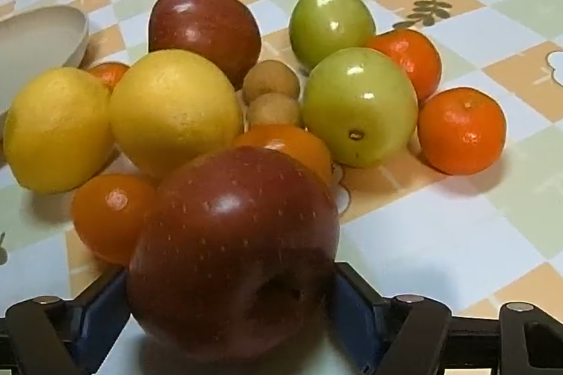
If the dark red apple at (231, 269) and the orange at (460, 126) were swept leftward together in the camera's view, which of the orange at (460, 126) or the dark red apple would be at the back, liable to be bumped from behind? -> The orange.
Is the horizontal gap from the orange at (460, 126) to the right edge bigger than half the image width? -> No.
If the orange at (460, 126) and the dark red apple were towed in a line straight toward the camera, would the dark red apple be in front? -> Yes.
